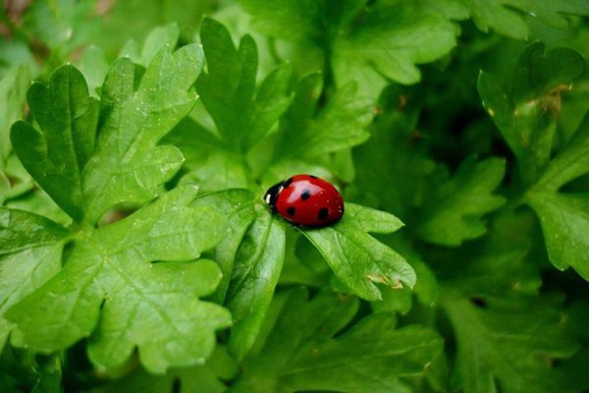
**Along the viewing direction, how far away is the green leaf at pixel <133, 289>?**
6.7cm

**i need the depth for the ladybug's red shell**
7.4cm

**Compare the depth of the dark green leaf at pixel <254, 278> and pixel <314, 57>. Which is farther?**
pixel <314, 57>

